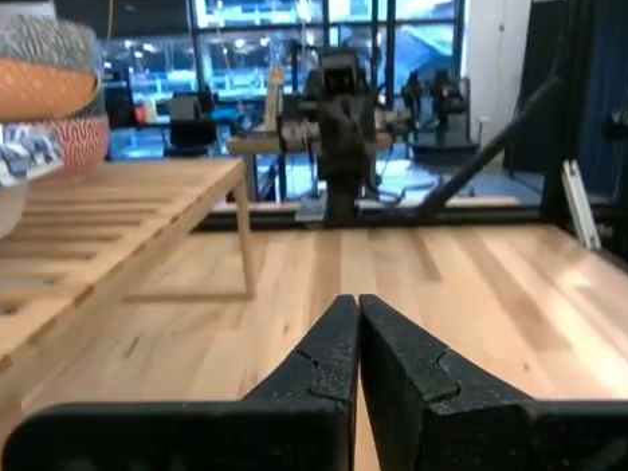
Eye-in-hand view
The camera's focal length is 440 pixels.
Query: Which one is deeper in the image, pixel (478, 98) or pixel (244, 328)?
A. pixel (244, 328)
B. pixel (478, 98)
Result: B.
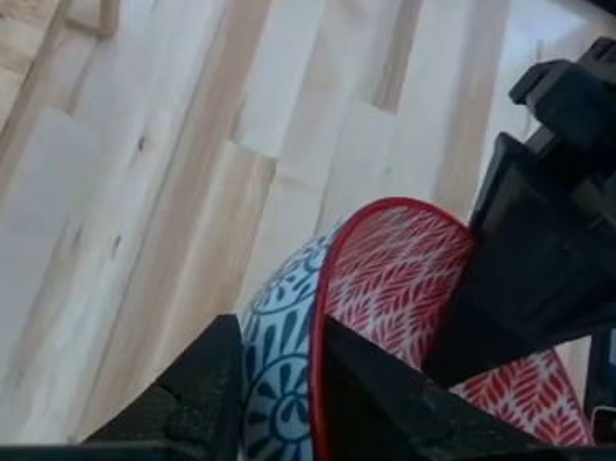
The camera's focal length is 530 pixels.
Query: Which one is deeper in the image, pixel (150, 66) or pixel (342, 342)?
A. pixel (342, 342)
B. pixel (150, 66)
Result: B.
